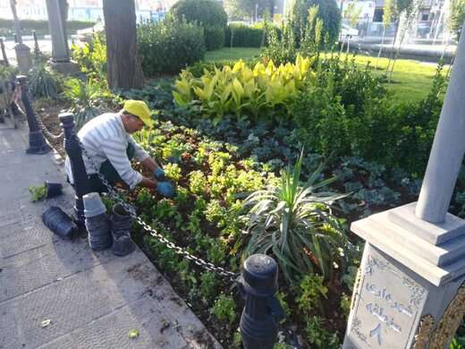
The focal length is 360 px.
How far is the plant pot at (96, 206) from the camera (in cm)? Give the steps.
Endpoints: (93, 192), (93, 216)
Real span: about 20.4 cm
Span in pixels = 216 - 192 = 24 px
Depth = focal length * real span / span in pixels = 360 * 20.4 / 24 = 306.0 cm
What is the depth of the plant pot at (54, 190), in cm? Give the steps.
Endpoints: (45, 190), (62, 190)
Real span: about 19.5 cm
Span in pixels = 62 - 45 = 17 px
Depth = focal length * real span / span in pixels = 360 * 19.5 / 17 = 412.9 cm
